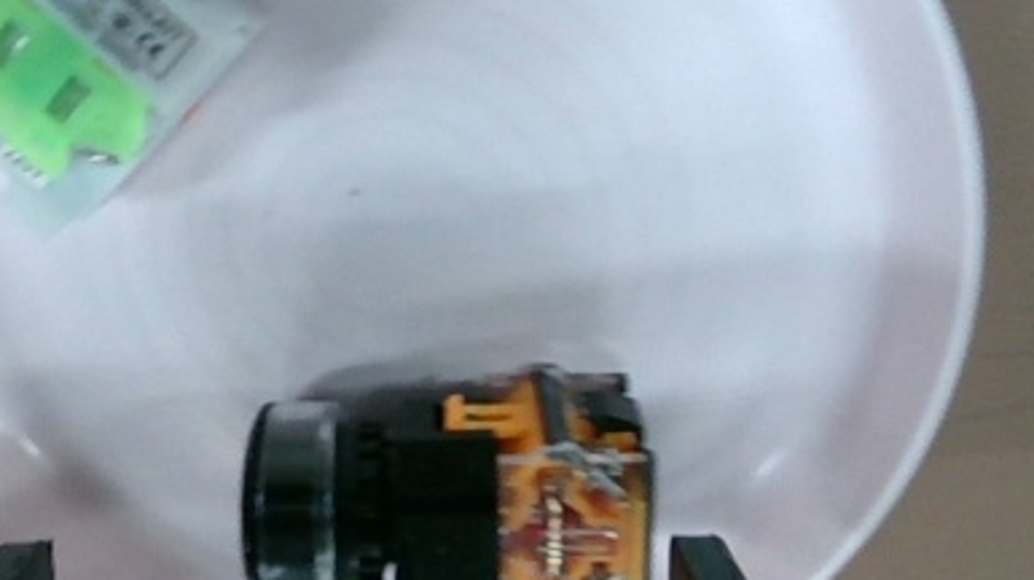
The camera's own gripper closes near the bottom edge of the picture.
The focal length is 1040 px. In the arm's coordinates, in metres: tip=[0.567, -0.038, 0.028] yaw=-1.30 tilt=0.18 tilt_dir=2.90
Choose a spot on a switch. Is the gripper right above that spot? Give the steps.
Switch: at (452, 511)
Spot straight below the gripper: (368, 527)
Offset right in the picture ≈ 0.013 m
Offset up in the picture ≈ 0.004 m
Picture right, in the arm's axes = (cos(yaw), sin(yaw)) = (cos(-1.30), sin(-1.30)) = (0.267, -0.964)
Picture up, in the arm's axes = (-sin(yaw), cos(yaw)) = (0.964, 0.267)
Move = offset right · picture right + offset up · picture up = 0.013 · (0.267, -0.964) + 0.004 · (0.964, 0.267) = (0.007, -0.011) m
Target = tip + move = (0.567, -0.038) + (0.007, -0.011) = (0.574, -0.049) m
Distance to move = √(0.007² + (-0.011)²) = 0.013 m
Lined up (within 0.02 m)? 0.013 < 0.02, so yes
